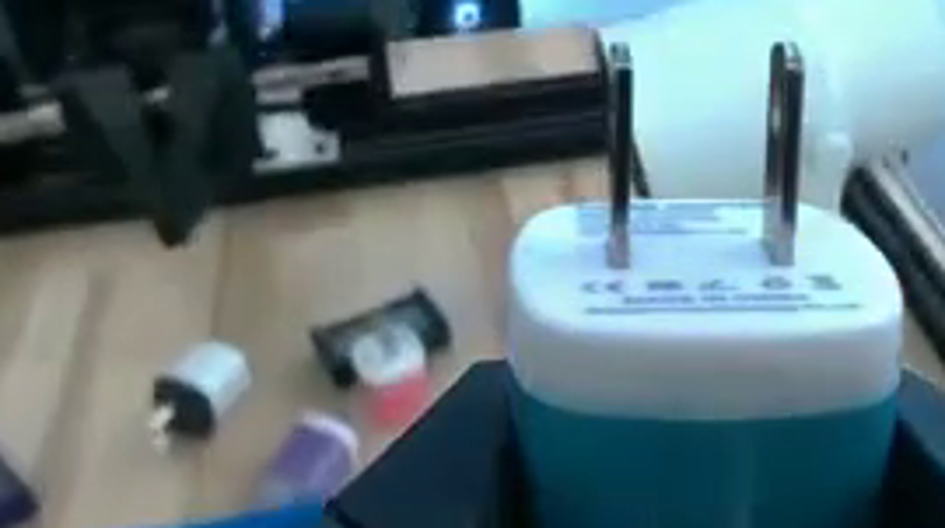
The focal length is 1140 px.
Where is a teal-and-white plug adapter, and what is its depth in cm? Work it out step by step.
Location: (708, 312)
Opposite edges: (516, 384), (897, 384)
Span in the image = 897 - 516 = 381 px
True span ≈ 2.9 cm
Depth = focal length × true span / span in the image = 1140 × 2.9 / 381 = 8.7 cm
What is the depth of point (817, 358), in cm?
8.3
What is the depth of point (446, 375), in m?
0.550
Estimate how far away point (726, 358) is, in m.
0.082
